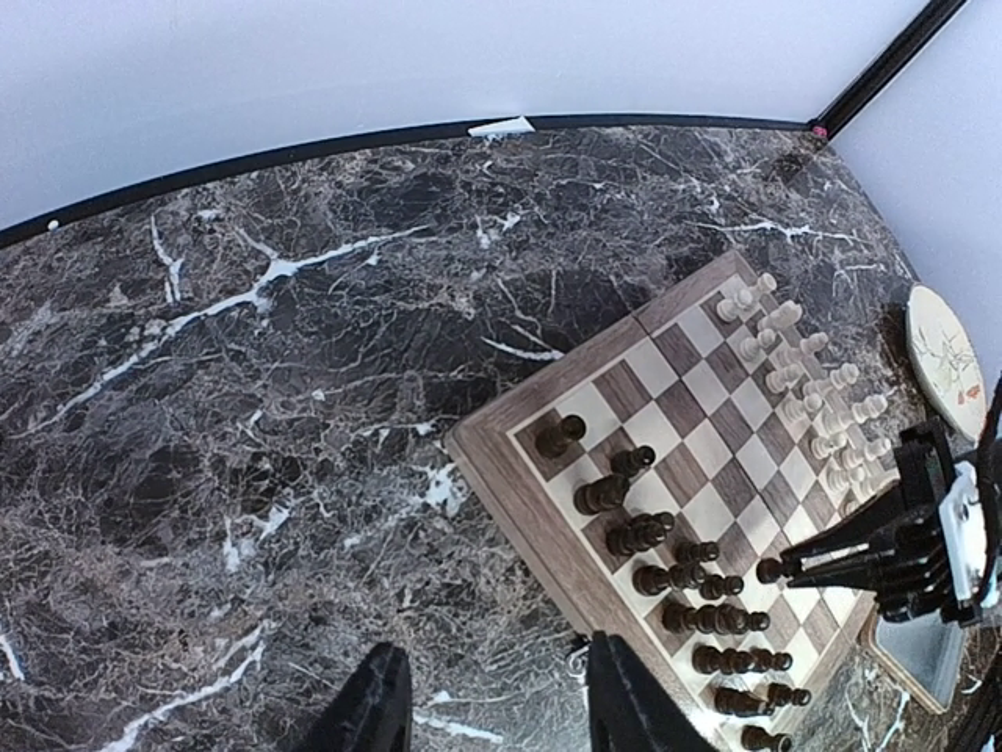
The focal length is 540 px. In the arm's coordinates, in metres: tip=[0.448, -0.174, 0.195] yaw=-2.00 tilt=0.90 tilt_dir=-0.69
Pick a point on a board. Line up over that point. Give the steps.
Board: pixel (663, 383)
Where the gripper would land: (391, 630)
Offset right in the image: about 0.155 m
Offset up in the image: about 0.142 m
Image right, in the arm's axes = (cos(yaw), sin(yaw)) = (cos(-2.00), sin(-2.00)) = (-0.416, -0.909)
Image up, in the arm's axes = (-sin(yaw), cos(yaw)) = (0.909, -0.416)
Move = offset right * image right + offset up * image up = 0.155 * (-0.416, -0.909) + 0.142 * (0.909, -0.416) = (0.065, -0.200) m
Target = tip + move = (0.448, -0.174) + (0.065, -0.200) = (0.513, -0.374) m
Length of the move = sqrt(0.065^2 + (-0.200)^2) = 0.210 m
Lined up before moving (within 0.02 m)? 0.210 >= 0.02, so no
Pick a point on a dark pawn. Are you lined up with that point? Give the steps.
Dark pawn: pixel (628, 462)
Where the gripper would land: (391, 630)
Offset right in the image: about 0.120 m
Offset up in the image: about 0.088 m
Image right, in the arm's axes = (cos(yaw), sin(yaw)) = (cos(-2.00), sin(-2.00)) = (-0.416, -0.909)
Image up, in the arm's axes = (-sin(yaw), cos(yaw)) = (0.909, -0.416)
Move = offset right * image right + offset up * image up = 0.120 * (-0.416, -0.909) + 0.088 * (0.909, -0.416) = (0.030, -0.146) m
Target = tip + move = (0.448, -0.174) + (0.030, -0.146) = (0.478, -0.320) m
Length of the move = sqrt(0.030^2 + (-0.146)^2) = 0.149 m
Lined up (within 0.02 m)? 0.149 >= 0.02, so no
